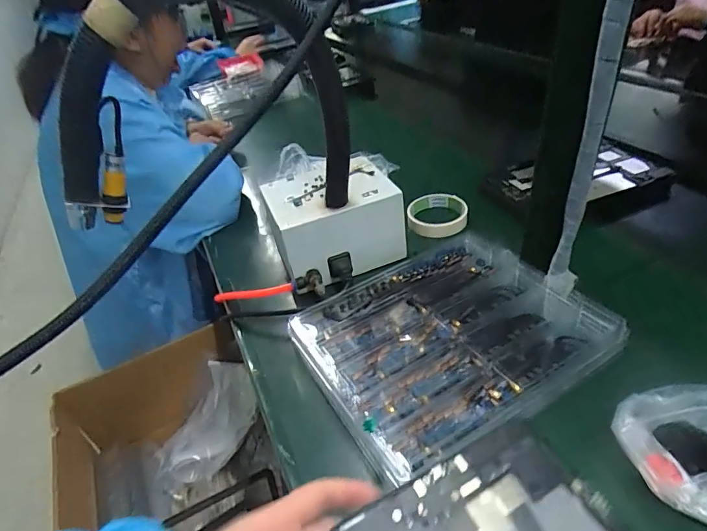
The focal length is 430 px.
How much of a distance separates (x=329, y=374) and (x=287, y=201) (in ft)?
0.793

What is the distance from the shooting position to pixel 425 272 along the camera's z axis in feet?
1.705

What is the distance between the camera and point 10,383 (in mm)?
1430

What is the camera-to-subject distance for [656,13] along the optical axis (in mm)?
1201

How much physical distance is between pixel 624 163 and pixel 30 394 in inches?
72.32

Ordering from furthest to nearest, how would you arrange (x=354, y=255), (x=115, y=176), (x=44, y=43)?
1. (x=44, y=43)
2. (x=354, y=255)
3. (x=115, y=176)

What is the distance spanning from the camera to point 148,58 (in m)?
0.756

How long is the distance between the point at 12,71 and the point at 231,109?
1.523 feet

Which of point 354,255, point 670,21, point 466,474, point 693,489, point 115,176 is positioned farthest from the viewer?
point 670,21

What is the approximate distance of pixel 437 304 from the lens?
0.475 meters

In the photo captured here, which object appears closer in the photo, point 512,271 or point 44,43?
point 512,271

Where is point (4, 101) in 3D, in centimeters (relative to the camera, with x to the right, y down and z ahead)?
(-68.4, -32.1, 83.8)

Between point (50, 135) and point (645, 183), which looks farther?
point (50, 135)

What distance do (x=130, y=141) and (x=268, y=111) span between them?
53.4 cm

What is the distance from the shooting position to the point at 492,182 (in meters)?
0.709

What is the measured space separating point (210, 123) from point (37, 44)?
12.13 inches

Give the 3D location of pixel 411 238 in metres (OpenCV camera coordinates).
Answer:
(0.089, -0.041, 0.654)

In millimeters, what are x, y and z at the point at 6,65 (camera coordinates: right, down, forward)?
(-642, -370, 793)

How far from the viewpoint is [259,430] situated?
0.779 meters

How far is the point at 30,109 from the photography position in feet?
2.592

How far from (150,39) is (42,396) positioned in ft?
4.483

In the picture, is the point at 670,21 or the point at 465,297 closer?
the point at 465,297

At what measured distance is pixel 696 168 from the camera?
821 mm
